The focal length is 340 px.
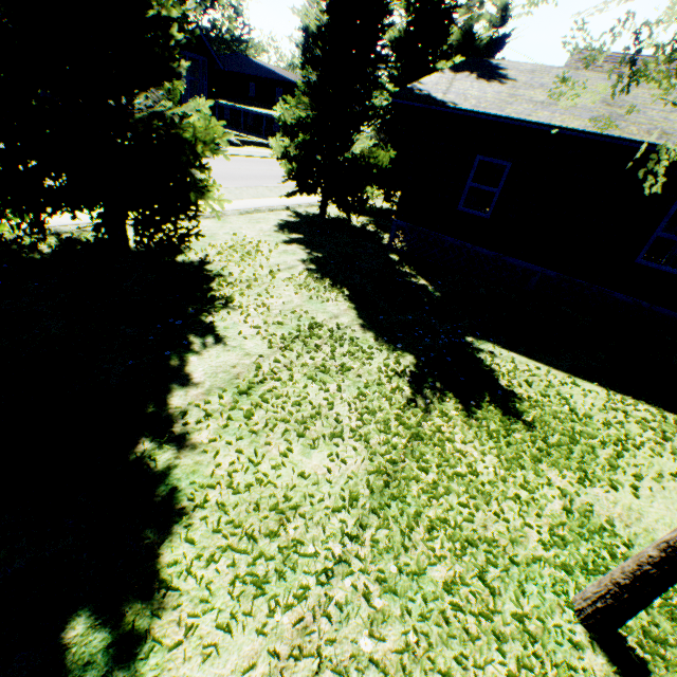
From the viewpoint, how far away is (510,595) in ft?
10.8

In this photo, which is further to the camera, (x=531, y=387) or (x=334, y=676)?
(x=531, y=387)

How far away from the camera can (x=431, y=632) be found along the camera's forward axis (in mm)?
2926

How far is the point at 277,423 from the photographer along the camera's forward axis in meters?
4.50

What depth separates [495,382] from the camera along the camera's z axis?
20.8 feet

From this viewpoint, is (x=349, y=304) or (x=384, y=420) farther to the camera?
(x=349, y=304)

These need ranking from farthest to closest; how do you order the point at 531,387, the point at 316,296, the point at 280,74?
the point at 280,74
the point at 316,296
the point at 531,387

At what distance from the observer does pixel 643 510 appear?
14.8ft

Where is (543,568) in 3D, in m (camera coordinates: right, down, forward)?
(2.16, 2.43, 3.58)

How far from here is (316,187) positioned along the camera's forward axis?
1254 cm

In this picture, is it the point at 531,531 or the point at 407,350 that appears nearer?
the point at 531,531

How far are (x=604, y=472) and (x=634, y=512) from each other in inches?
23.1

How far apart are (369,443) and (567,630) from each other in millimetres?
2558

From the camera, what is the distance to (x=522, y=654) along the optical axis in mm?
2902

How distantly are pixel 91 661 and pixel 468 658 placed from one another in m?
2.87

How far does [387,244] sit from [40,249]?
33.1 ft

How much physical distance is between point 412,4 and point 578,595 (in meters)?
19.9

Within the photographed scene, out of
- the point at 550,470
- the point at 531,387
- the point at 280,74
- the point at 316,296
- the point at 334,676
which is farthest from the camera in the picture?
the point at 280,74

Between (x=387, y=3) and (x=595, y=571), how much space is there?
14.2m

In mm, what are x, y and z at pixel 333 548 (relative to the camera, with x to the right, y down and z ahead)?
(-47, 2074, 3344)

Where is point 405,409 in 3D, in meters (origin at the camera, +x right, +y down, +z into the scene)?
(1.05, 1.11, 5.27)

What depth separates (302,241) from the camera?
1135cm

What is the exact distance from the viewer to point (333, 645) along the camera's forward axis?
8.93 ft
